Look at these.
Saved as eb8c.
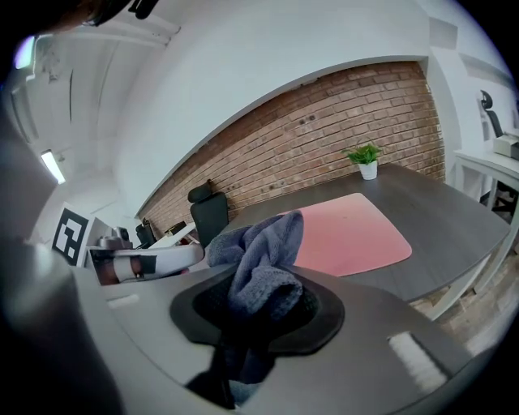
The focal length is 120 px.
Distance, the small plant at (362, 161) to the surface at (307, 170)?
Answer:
approximately 36 centimeters
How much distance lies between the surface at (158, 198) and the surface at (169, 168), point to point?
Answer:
approximately 98 centimeters
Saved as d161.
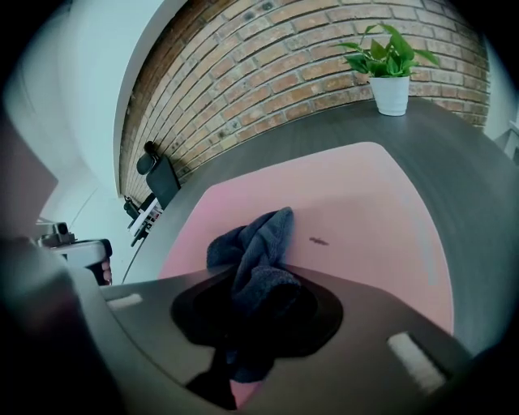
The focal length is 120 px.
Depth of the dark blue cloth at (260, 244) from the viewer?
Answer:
approximately 11 centimeters
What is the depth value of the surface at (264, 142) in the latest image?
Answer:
approximately 41 centimeters
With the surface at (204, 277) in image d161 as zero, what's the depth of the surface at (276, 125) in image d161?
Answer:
approximately 40 centimeters
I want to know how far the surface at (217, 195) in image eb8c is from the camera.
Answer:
approximately 106 centimeters
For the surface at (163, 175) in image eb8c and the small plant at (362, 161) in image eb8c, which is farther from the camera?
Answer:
the surface at (163, 175) in image eb8c
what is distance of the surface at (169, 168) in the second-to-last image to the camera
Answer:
approximately 112 centimeters
